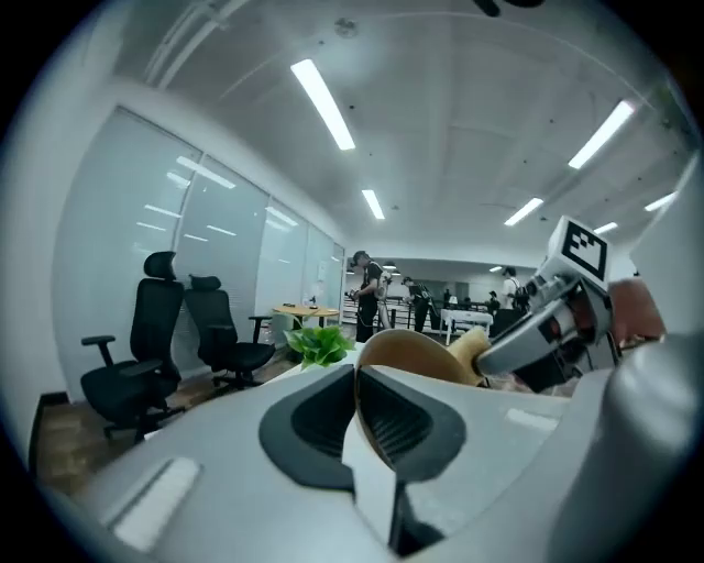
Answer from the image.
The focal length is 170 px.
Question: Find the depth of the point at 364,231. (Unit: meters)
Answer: 4.6 m

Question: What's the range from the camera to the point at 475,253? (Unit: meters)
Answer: 3.5 m

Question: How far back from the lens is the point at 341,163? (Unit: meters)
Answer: 2.5 m

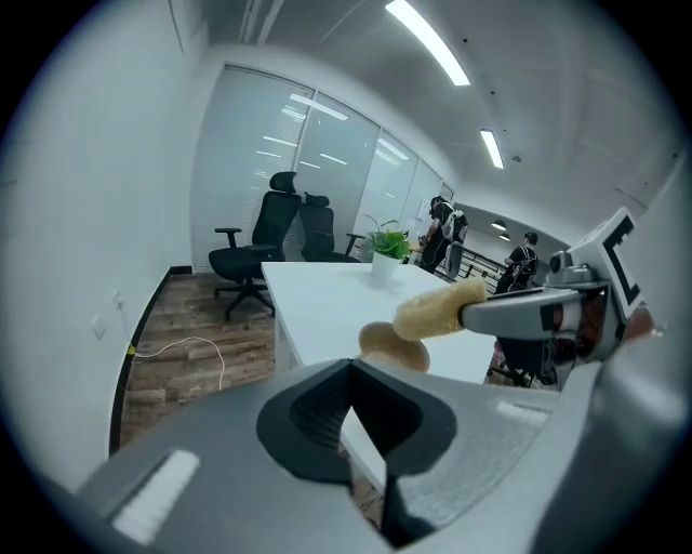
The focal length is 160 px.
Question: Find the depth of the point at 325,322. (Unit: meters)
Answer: 0.3 m

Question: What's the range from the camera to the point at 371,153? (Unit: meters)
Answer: 2.0 m

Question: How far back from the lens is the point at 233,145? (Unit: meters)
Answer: 1.2 m

